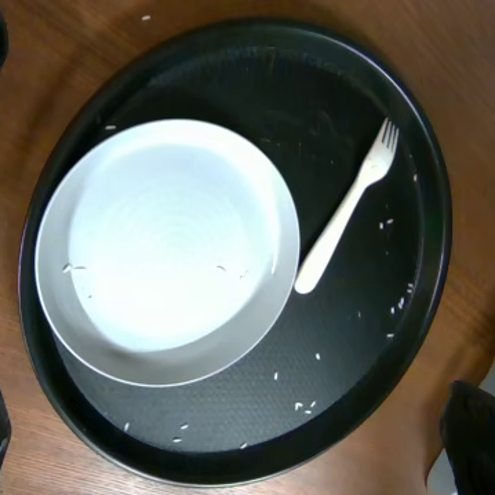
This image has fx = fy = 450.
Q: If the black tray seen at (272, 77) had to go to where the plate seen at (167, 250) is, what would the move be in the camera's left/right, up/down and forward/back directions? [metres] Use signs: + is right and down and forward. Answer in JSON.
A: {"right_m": -0.075, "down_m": 0.125, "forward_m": -0.003}
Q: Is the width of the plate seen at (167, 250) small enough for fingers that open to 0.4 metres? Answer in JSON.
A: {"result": true}
